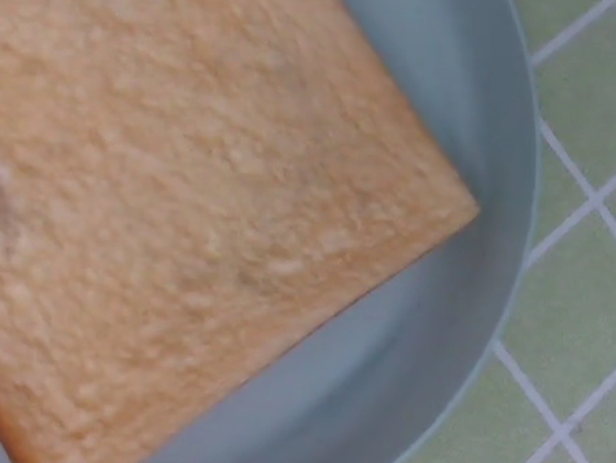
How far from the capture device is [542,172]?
0.322 metres

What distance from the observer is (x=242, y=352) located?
26.8 cm

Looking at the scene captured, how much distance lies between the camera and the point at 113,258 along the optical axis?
0.261m

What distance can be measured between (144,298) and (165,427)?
0.088 feet

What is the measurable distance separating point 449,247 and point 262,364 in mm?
61

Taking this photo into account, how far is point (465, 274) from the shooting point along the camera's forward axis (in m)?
0.299

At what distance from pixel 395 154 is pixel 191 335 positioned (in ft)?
0.207

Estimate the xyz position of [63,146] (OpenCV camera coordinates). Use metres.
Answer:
(-0.049, -0.017, 0.261)

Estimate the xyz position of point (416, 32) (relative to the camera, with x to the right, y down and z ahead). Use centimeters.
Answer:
(2.7, -5.0, 31.2)

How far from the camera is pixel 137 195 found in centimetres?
26.4

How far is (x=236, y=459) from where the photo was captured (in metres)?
0.281

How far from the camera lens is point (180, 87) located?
0.271 metres

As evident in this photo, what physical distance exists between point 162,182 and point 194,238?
0.014 meters

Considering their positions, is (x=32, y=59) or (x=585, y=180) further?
(x=585, y=180)

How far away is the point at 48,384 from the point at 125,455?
0.021m

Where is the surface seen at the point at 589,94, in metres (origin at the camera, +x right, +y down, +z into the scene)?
(0.076, -0.037, 0.330)

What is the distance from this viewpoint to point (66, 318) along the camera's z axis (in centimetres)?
25.7

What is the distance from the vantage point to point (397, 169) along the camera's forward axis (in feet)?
0.943

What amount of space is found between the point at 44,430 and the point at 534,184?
123mm
